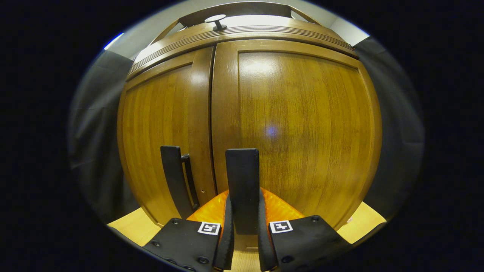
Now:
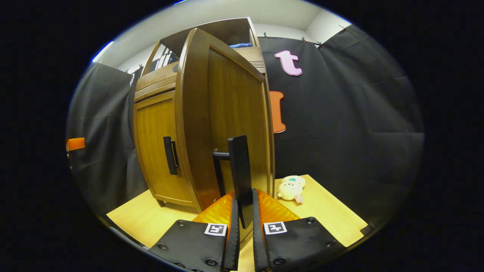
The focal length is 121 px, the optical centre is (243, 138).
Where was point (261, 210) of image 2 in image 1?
on the gripper
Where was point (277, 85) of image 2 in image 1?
hidden
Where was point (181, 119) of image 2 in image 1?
moved
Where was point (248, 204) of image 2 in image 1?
on the gripper
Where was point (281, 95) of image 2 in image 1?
hidden
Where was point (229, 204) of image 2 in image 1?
on the gripper
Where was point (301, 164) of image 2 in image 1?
hidden
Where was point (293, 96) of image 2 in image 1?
hidden
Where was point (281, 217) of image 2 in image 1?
on the gripper
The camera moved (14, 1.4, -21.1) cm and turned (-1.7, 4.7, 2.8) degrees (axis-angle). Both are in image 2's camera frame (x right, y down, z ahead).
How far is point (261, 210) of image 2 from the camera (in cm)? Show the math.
Same point in image 1: it moves with the camera, so can't triangulate
Depth by eye ≈ 9.0 cm
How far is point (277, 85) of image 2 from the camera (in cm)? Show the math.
Same point in image 1: hidden, so can't triangulate
Depth by eye ≈ 75.0 cm
